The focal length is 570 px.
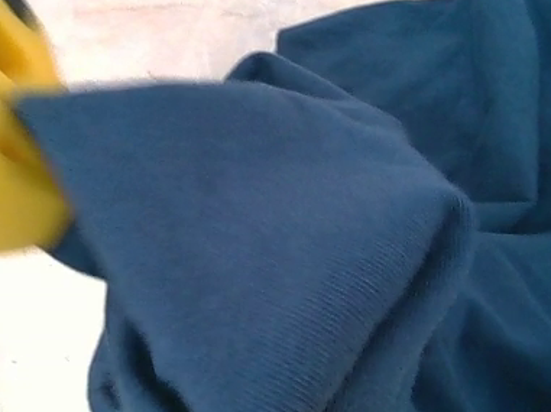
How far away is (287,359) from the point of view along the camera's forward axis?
6.6cm

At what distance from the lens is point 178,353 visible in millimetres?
66

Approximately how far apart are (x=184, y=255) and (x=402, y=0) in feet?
1.25

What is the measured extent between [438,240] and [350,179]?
18 mm

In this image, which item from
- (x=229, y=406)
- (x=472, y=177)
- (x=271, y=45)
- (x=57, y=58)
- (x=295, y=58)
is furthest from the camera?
(x=57, y=58)

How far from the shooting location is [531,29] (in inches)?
12.91

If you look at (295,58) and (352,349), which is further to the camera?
(295,58)

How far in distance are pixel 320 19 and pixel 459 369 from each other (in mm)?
260

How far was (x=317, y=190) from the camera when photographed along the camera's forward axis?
0.08 meters

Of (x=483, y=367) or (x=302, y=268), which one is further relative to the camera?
(x=483, y=367)

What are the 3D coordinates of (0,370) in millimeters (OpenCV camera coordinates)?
(-168, 101, 331)

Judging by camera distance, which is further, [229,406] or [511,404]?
[511,404]

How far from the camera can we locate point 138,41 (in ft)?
1.57

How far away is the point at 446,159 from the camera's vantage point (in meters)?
0.32

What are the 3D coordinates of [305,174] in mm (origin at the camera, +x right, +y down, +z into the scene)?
(4, -4, 83)

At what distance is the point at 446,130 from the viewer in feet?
1.09

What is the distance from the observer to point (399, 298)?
0.09m

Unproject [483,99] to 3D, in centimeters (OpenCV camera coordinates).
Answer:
(11.4, -5.8, 32.3)

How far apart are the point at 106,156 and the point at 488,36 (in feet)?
0.99

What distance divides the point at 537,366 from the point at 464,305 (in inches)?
1.54

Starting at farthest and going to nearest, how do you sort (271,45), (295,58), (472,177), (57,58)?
(57,58) → (271,45) → (295,58) → (472,177)

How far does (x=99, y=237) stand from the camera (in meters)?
0.07

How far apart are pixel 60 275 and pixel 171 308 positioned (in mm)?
322
